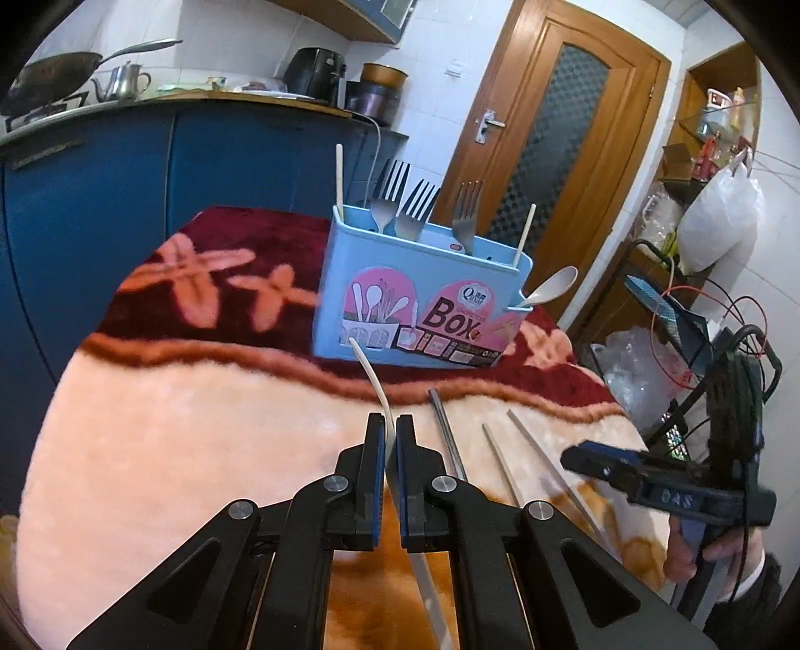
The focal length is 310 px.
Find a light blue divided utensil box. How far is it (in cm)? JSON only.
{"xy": [420, 303], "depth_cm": 22.6}
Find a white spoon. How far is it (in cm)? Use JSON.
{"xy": [556, 285], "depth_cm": 26.4}
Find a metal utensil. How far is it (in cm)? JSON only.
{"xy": [465, 213], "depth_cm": 24.7}
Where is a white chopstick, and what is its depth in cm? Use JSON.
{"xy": [520, 256], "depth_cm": 28.8}
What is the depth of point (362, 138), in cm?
104.9
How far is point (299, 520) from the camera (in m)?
0.064
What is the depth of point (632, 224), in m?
1.016
